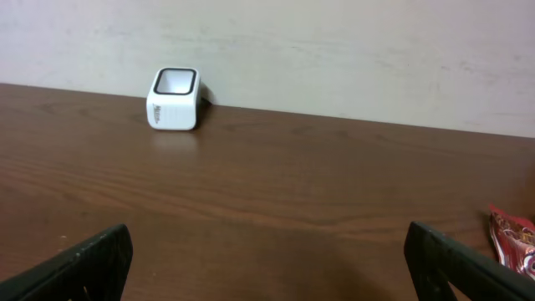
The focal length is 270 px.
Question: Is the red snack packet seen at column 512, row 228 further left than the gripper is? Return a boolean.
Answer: false

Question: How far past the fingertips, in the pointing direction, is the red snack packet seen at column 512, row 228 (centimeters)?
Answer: 16.7

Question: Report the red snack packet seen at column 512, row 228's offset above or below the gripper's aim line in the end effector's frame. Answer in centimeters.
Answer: 13.4 down

